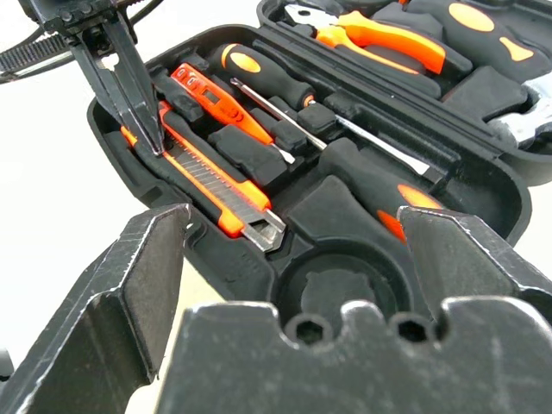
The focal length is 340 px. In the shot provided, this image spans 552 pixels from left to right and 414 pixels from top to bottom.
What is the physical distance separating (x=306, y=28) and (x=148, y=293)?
24.6 cm

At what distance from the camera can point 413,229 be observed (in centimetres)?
9.4

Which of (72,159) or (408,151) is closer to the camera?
(408,151)

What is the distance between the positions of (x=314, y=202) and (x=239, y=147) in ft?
0.190

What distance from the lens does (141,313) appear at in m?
0.063

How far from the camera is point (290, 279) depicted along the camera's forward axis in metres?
0.158

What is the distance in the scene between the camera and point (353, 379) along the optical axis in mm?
40

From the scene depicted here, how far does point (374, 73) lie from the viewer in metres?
0.213

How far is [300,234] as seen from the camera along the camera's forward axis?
6.59 inches

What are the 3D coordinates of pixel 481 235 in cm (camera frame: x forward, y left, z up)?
(6.9, -4.2, -0.6)

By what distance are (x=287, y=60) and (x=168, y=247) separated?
197 mm

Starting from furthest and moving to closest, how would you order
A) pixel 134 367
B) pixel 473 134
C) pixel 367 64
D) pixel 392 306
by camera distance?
pixel 367 64 > pixel 473 134 > pixel 392 306 > pixel 134 367

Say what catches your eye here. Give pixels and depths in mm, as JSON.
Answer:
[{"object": "orange-and-black utility knife", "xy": [211, 185], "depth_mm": 190}]

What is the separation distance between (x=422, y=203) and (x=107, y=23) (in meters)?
0.188

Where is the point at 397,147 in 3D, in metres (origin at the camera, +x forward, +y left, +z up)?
(0.195, -0.071, 0.033)

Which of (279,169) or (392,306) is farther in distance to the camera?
(279,169)

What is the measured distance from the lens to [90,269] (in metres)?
0.063

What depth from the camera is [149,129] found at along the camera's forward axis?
20.1 cm
